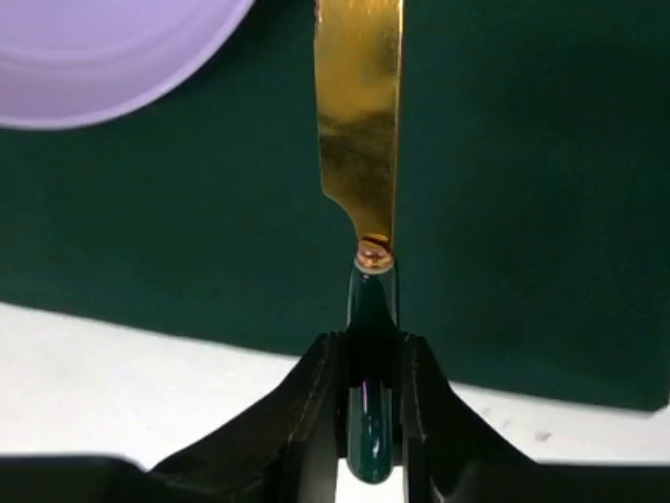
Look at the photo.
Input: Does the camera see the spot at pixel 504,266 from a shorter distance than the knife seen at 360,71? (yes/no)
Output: no
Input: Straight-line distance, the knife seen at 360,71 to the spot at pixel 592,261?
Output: About 13 cm, straight-line.
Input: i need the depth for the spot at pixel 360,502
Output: 29 cm.
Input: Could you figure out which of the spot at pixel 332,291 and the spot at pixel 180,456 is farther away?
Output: My answer is the spot at pixel 332,291.
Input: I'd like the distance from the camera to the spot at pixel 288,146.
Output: Somewhere near 21 cm.
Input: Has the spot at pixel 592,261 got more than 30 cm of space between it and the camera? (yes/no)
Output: no
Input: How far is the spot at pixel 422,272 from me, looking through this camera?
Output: Depth: 22 cm.
